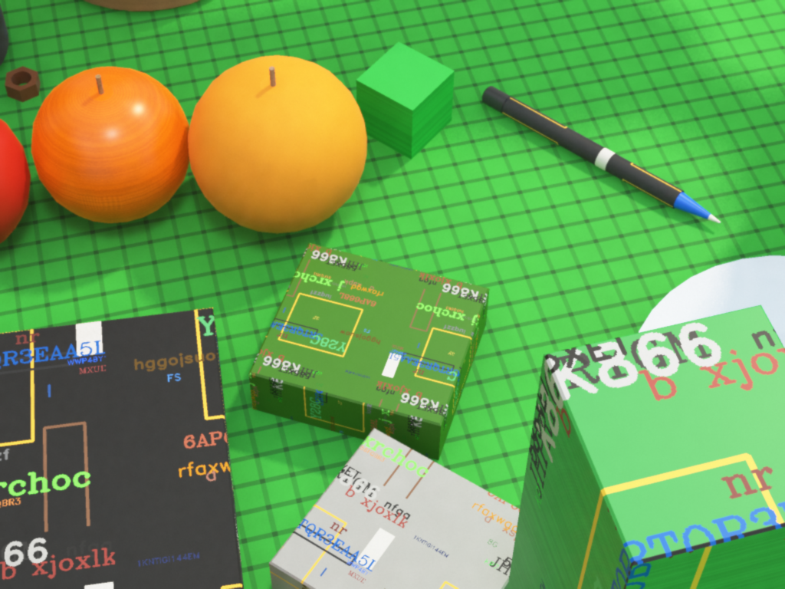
more remote of the box near (370, 349) and the nut near (20, 79): The nut.
the cube near (405, 99) camera distance: 71.4 centimetres.
true distance the pen near (592, 153) to the nut near (20, 79): 30.1 centimetres.
distance the cube near (405, 99) to the box near (370, 349): 14.7 centimetres.
further back: the spot at (477, 110) or the spot at (293, 403): The spot at (477, 110).
the spot at (539, 534) or the pen near (592, 153) farther away: The pen near (592, 153).
the spot at (133, 203) depth estimate: 67.6 centimetres.
distance from the spot at (539, 534) to the spot at (213, 424): 18.4 centimetres.
